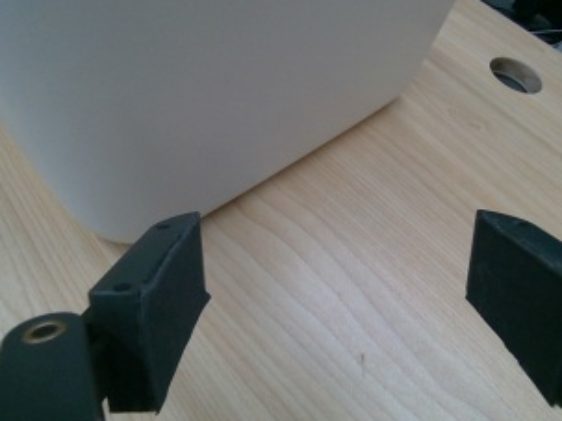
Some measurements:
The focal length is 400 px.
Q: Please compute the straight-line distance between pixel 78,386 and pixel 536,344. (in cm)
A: The direct distance between pixel 78,386 and pixel 536,344 works out to 7.7 cm.
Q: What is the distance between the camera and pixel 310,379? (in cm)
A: From the viewpoint of this photo, pixel 310,379 is 17.6 cm away.
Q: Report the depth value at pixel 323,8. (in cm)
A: The estimated depth of pixel 323,8 from the camera is 15.4 cm.
